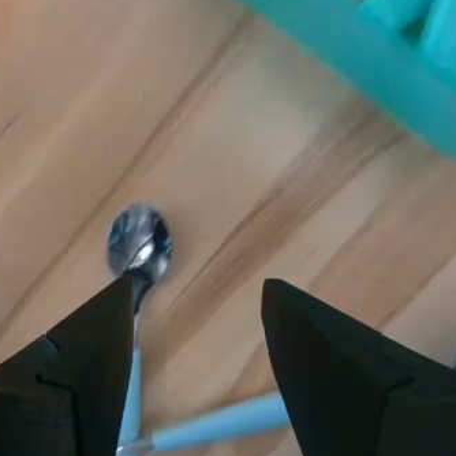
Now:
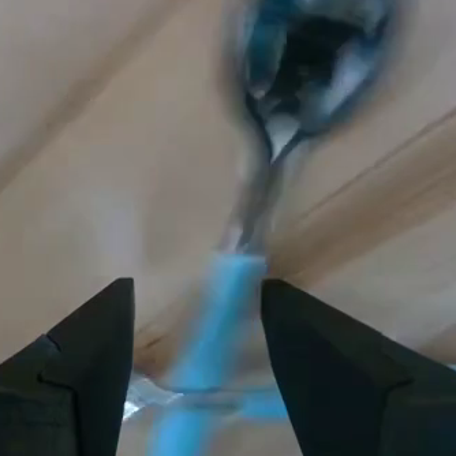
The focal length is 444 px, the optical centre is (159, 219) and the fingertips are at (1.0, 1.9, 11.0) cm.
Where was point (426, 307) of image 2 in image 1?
[219, 371]
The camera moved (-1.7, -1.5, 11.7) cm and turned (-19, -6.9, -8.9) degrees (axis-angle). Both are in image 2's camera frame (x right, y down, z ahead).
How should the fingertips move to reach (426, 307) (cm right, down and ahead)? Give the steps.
Same point in image 1: (219, 371)
Lens distortion: small
With the camera's turn undone = (219, 371) rotated by (19, 6.9, 8.9) degrees = (257, 231)
Shift in x = 257 - 426 = -169 px
Pixels from centre = 257 - 159 = 98 px
Depth = (focal length * move right - pixels from centre * move ahead) / shift = (444 * (-1.7) - 98 * 11.7) / (-169) = (-754.8 - 1146.6) / (-169) = -1901.4 / (-169) = 11.3 cm
Right of the camera = (x - centre x) * depth / focal length = (426 - 159) * 11.3 / 444 = 6.8 cm
Down from the camera = (y - centre y) * depth / focal length = (307 - 219) * 11.3 / 444 = 2.2 cm
From the fingertips = (right, down, depth) - fingertips = (6.8, 2.2, 11.3) - (1.0, 1.9, 11.0) = (5.8, 0.3, 0.3) cm
Is that point where the fingertips would close? no
